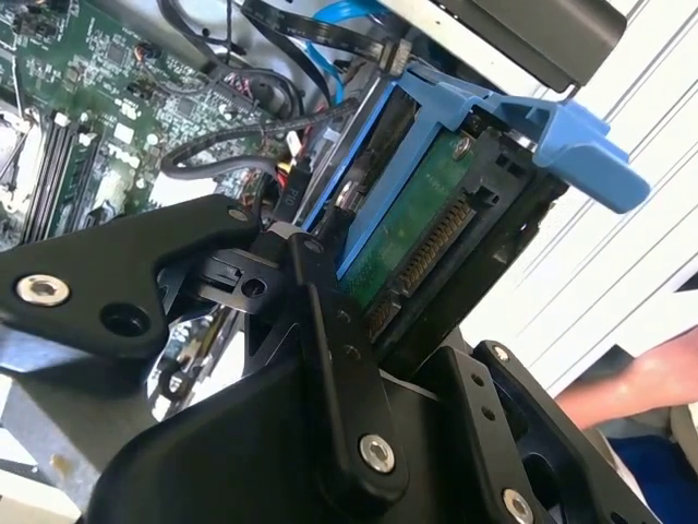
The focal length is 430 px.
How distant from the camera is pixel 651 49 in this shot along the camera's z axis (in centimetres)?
31.8

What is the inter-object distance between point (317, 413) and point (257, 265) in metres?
0.045

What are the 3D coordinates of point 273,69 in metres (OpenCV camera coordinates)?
(-0.056, -0.145, 0.327)

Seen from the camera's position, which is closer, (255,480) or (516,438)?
(255,480)

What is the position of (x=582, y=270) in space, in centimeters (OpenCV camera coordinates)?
(22.1, 0.9, 40.4)

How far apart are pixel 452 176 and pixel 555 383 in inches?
17.54

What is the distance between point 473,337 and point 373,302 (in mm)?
361

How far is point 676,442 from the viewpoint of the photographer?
28.62 inches

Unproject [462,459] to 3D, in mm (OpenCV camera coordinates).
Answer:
(21, 37, 80)

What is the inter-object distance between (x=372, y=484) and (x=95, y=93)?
1.220ft

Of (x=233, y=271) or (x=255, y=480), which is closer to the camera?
(x=255, y=480)

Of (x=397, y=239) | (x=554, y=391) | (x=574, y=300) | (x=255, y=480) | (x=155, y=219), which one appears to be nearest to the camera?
(x=255, y=480)

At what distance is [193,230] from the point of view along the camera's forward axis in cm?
9.7

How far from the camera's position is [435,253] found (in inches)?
4.10

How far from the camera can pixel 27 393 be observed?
0.203 feet

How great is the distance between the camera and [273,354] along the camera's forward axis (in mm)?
99

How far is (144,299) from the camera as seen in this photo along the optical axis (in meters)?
0.074

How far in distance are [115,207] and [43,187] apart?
0.055 meters

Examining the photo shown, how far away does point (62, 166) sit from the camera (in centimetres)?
33.6

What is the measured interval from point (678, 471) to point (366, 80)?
84.5cm

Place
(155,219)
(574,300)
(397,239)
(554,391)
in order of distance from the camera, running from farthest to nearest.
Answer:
(554,391), (574,300), (397,239), (155,219)

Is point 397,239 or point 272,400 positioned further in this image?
point 397,239

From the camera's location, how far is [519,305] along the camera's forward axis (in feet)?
1.395
